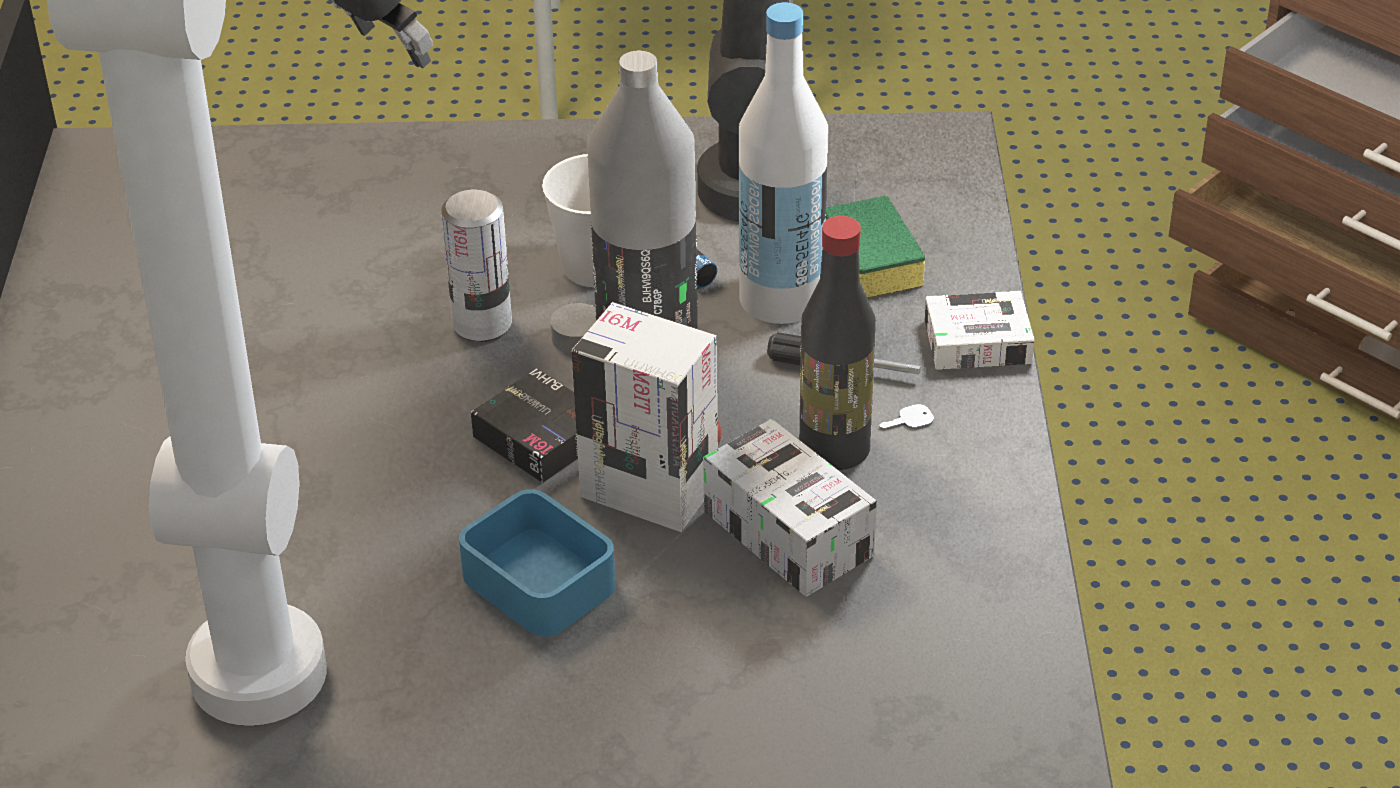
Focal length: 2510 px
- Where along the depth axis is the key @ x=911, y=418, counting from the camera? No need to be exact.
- 2.1 m
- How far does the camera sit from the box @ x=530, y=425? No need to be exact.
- 2.1 m
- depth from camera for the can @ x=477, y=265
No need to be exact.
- 2.2 m
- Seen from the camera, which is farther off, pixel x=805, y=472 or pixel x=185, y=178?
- pixel x=805, y=472
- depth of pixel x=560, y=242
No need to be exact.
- 2.3 m
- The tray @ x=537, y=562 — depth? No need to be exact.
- 2.0 m
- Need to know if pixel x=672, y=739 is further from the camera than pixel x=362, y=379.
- no
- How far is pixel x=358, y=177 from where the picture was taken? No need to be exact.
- 2.4 m
